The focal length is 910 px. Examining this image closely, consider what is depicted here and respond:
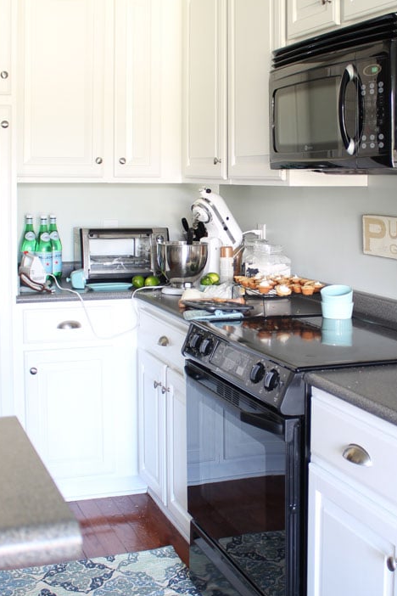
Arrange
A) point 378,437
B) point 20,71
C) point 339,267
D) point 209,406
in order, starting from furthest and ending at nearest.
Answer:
point 20,71, point 339,267, point 209,406, point 378,437

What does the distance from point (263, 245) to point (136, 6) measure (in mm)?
1248

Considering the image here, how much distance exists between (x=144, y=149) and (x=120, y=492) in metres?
1.55

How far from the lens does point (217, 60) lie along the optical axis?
372 centimetres

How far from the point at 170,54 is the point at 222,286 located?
4.08 feet

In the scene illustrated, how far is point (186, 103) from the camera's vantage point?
4116 millimetres

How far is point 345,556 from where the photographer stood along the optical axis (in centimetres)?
206

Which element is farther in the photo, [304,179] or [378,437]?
[304,179]

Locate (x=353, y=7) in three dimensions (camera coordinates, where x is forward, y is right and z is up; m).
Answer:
(2.61, 0.44, 0.82)

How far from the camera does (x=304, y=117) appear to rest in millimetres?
2871

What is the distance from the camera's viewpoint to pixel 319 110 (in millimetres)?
2753

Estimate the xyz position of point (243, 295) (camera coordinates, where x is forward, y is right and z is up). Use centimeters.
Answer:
(347, 17, 1)

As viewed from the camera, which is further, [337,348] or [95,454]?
[95,454]

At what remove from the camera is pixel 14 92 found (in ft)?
12.3

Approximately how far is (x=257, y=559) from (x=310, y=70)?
4.80ft

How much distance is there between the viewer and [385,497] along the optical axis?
1888 millimetres

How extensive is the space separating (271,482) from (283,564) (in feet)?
0.68

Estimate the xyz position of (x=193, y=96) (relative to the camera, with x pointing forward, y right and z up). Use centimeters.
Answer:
(402, -2, 87)

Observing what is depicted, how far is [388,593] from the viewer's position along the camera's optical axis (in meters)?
1.87

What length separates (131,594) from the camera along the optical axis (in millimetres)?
3024

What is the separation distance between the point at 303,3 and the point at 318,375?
4.46 feet

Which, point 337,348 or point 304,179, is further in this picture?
point 304,179

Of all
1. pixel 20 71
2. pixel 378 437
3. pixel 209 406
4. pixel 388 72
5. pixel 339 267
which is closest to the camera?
pixel 378 437
